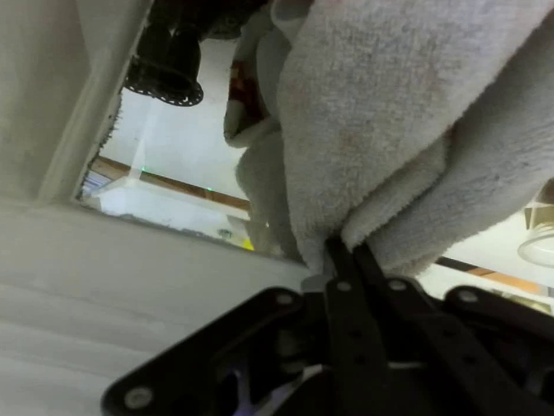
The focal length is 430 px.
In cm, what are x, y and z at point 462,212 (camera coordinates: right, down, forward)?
(6.0, 0.1, 14.1)

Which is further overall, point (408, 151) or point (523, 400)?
point (408, 151)

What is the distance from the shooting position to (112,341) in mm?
140

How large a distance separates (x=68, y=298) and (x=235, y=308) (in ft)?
0.211

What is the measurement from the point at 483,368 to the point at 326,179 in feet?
0.247

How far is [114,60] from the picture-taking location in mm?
172

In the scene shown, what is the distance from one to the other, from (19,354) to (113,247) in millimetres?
47

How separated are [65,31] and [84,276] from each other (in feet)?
0.277

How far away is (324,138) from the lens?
5.39 inches

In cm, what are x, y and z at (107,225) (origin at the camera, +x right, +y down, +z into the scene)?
(-6.5, 0.7, 16.4)

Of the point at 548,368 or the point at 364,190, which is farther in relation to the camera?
the point at 364,190

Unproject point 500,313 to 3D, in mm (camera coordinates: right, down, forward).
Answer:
(58, 28, 113)

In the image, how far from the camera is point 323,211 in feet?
0.496

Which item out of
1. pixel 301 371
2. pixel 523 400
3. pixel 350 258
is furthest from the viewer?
pixel 350 258

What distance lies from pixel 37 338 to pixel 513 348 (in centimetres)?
13.4

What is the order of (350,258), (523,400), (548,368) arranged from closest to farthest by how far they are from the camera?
(523,400) → (548,368) → (350,258)

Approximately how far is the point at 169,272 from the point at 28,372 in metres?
0.055

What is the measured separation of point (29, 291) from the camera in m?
0.138

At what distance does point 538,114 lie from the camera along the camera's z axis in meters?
0.121

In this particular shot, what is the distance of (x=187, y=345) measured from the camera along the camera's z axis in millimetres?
100

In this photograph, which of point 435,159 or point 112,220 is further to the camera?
point 112,220

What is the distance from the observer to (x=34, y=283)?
0.460 ft

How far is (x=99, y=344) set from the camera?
0.137 m
